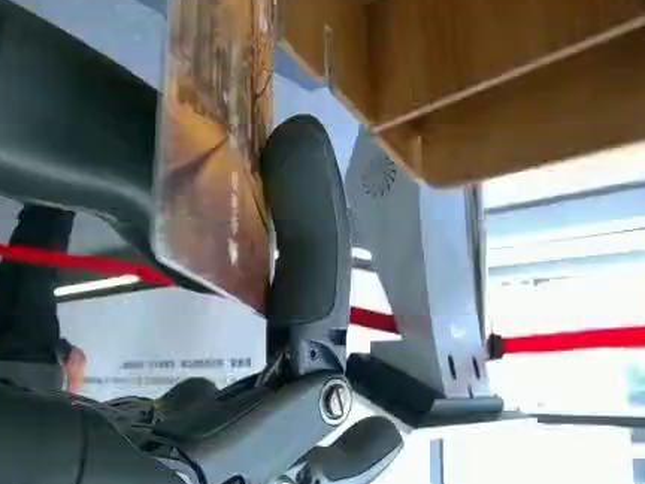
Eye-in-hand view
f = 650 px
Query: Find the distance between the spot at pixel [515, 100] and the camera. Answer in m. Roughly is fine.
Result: 0.25
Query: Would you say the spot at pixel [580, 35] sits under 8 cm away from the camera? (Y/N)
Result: N
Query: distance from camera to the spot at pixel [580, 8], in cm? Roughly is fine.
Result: 20
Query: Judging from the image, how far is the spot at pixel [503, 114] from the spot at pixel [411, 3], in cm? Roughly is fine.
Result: 5
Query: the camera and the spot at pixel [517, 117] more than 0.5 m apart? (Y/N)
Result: N
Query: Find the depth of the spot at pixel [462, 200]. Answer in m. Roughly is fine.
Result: 1.48
